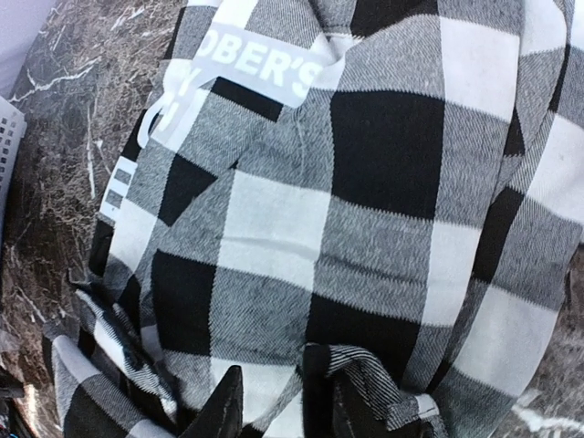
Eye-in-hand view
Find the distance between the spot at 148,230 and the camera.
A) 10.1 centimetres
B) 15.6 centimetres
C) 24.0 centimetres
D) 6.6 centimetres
B) 15.6 centimetres
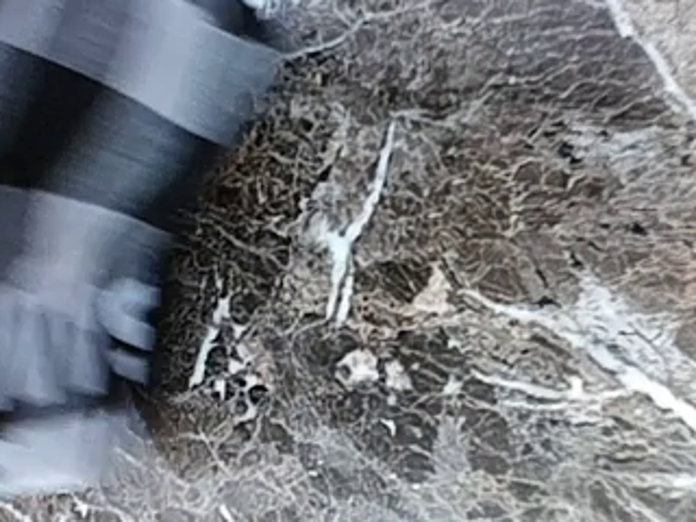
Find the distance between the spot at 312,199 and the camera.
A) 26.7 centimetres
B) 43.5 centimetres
A) 26.7 centimetres
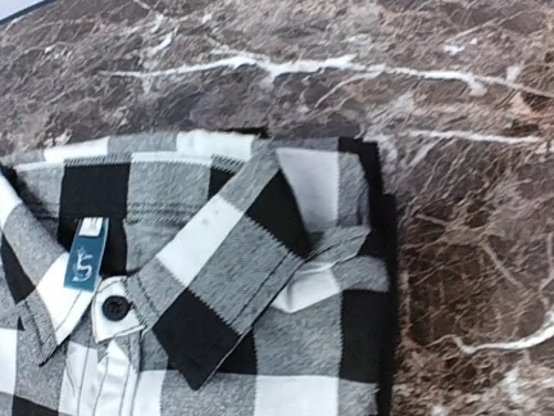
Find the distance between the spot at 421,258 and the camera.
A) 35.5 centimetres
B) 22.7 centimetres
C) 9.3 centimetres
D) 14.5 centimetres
B) 22.7 centimetres
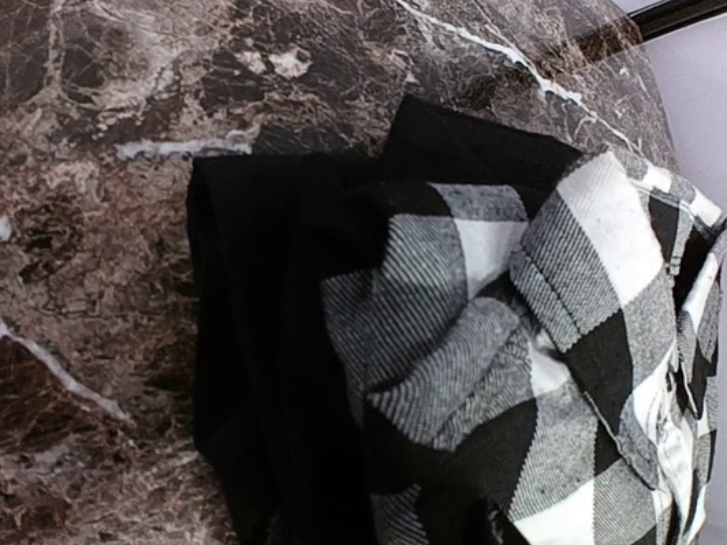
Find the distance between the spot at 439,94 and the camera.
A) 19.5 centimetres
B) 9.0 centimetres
A) 19.5 centimetres
